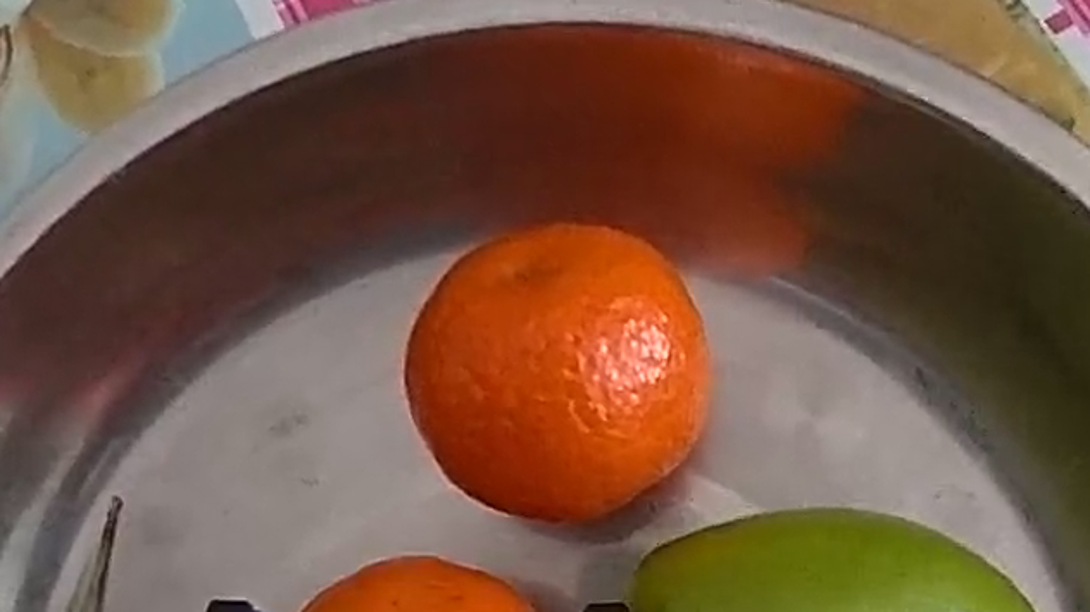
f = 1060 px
Hey, how wide's the tangerine near (559, 355)? Tell me briefly.
Around 0.040 m, I'd say.
